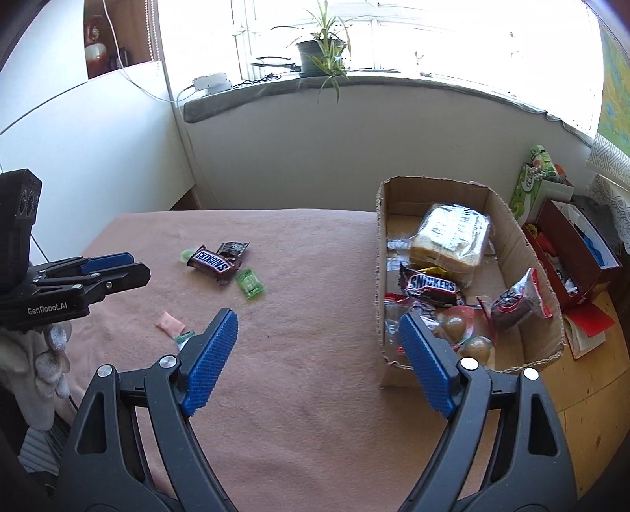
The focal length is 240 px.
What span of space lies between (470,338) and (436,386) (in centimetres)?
14.9

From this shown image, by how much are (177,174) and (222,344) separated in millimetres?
858

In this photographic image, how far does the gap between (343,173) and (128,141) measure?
67.2cm

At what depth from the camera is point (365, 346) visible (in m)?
0.208

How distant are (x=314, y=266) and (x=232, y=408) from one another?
18.2 centimetres

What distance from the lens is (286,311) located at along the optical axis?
24.6 cm

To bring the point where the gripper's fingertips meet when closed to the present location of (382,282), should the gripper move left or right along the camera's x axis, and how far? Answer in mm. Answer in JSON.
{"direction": "right", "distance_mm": 56}

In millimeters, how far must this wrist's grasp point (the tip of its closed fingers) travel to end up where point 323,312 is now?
117

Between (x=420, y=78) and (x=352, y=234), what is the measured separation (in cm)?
52.6

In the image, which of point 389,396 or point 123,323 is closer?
point 389,396

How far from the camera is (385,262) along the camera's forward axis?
247mm

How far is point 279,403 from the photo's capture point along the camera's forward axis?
0.564 feet

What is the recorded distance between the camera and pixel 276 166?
73.5 centimetres

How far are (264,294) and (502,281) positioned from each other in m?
0.286

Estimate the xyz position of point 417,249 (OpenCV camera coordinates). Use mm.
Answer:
(108, 1, 244)

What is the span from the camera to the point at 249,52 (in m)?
1.022

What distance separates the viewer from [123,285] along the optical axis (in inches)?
5.49

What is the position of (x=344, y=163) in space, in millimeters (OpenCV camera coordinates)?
(85, -256, 693)

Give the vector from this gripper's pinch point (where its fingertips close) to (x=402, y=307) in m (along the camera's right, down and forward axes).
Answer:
(0.074, 0.015, 0.070)

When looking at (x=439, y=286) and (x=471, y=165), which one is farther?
(x=471, y=165)

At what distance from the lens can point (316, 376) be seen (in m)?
0.190

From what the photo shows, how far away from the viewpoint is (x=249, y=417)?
163mm

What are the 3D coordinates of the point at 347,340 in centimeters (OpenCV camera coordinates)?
(2.9, 8.6, 21.5)

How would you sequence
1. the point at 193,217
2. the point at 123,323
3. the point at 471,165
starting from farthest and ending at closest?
the point at 471,165 > the point at 193,217 > the point at 123,323

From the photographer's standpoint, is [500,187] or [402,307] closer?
[402,307]

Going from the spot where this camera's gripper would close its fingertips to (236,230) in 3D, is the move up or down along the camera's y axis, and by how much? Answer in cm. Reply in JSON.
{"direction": "up", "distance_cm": 6.6}

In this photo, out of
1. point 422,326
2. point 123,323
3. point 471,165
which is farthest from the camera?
point 471,165
